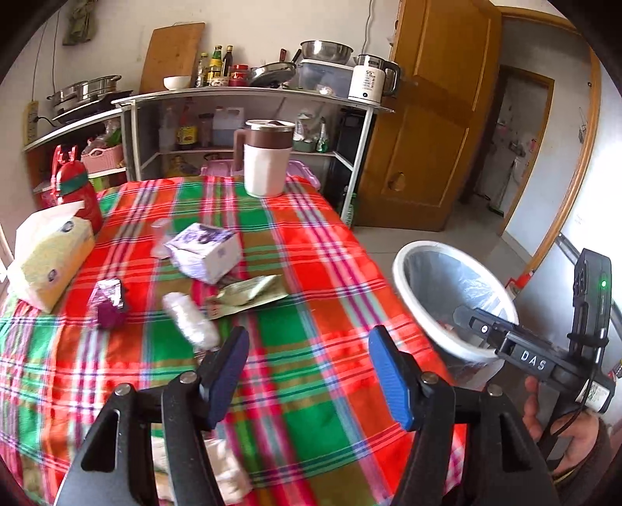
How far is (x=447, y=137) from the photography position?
110.0cm

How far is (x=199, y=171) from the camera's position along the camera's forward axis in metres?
1.171

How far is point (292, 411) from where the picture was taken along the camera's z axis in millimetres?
163

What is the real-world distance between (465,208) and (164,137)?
9.715 feet

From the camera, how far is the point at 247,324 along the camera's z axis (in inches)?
8.70

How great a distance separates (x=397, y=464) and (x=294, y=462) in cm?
8.3

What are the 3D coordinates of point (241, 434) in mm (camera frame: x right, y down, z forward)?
(-49, 123, 141)

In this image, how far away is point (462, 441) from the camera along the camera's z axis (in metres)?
0.144

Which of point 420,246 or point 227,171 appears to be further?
point 227,171

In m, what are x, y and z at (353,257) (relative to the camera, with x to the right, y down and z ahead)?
(0.062, -0.014, 0.320)

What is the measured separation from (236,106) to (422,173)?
1.144m

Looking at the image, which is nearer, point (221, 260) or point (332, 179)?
point (221, 260)

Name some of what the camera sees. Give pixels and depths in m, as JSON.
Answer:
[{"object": "crumpled wrappers", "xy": [249, 294], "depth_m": 0.224}]

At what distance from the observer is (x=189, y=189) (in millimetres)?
404

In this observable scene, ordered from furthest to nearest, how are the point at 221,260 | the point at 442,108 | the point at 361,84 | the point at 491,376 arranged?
the point at 442,108, the point at 361,84, the point at 491,376, the point at 221,260

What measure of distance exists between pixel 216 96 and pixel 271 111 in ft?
1.096

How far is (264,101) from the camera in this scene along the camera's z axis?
108.6 centimetres

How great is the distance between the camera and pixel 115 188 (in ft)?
1.188
